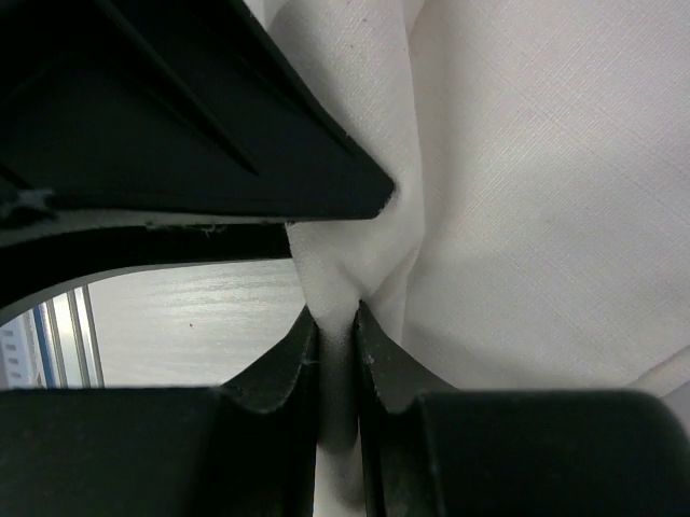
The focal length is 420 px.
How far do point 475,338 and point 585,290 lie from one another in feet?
0.116

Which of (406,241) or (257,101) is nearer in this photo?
(257,101)

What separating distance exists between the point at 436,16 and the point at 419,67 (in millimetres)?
15

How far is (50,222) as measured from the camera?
0.078 meters

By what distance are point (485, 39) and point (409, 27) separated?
2.5 cm

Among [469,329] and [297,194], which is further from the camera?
[469,329]

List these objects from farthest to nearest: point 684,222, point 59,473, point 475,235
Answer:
point 475,235 > point 684,222 > point 59,473

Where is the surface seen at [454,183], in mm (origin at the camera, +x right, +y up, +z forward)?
(35, 24, 133)

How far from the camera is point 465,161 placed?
13.0 cm

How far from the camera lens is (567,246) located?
11.9 centimetres

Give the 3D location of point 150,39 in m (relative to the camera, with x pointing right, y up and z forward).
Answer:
(-0.041, 0.046, 0.088)

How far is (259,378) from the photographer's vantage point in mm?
87

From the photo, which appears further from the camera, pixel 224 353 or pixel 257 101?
pixel 224 353

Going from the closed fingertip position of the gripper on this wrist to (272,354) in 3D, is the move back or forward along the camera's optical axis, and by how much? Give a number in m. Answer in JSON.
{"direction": "back", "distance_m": 0.047}

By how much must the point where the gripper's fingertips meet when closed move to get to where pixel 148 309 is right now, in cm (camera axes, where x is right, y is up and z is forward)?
(-10.4, -0.6, 7.8)

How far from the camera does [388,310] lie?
145mm

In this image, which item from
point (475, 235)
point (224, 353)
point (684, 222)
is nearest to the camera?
point (684, 222)

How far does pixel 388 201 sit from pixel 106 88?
0.074 m

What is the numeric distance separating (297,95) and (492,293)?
82mm

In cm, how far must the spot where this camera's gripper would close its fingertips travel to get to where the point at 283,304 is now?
3.6

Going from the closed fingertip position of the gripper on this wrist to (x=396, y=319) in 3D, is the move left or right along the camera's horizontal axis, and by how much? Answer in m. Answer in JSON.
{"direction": "right", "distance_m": 0.020}

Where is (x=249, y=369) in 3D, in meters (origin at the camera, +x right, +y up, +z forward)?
(-0.021, -0.024, 0.093)

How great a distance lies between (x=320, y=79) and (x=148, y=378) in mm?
200

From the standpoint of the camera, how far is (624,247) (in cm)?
11.1

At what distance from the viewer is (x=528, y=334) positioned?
127mm

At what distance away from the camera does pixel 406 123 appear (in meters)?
0.119

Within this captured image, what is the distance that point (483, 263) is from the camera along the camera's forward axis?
5.17 inches
